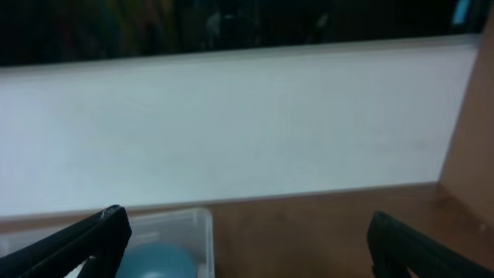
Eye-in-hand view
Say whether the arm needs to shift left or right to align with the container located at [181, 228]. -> Left
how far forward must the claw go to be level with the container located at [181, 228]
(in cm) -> 26.6cm
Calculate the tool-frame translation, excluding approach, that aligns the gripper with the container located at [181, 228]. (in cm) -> Left: 11.6cm, down: 26.0cm
